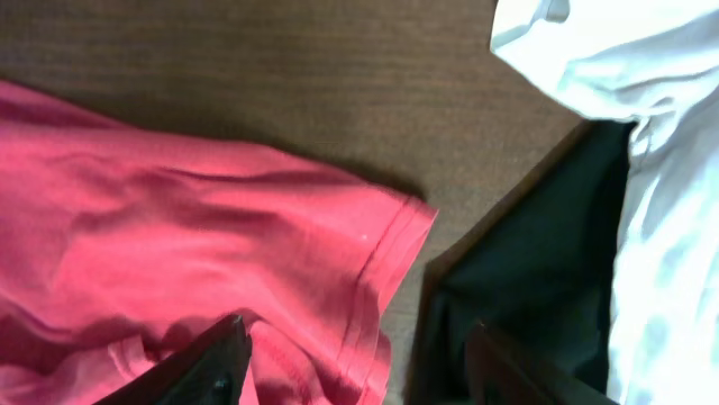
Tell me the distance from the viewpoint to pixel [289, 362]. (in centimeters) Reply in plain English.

The depth of pixel [289, 362] is 17.6 cm.

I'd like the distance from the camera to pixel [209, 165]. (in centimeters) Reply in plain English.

The range from the camera to pixel [209, 165] is 17.3 cm.

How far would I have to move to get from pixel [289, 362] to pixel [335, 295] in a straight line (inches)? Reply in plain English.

Pixel [289, 362] and pixel [335, 295] are 1.6 in apart.

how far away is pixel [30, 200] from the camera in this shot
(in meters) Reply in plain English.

Seen from the camera, pixel [30, 200] lies at a depth of 0.180 m.

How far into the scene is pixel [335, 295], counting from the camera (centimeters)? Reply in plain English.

From the lens, pixel [335, 295] is about 17.3 cm away.

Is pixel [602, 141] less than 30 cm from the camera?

Yes.

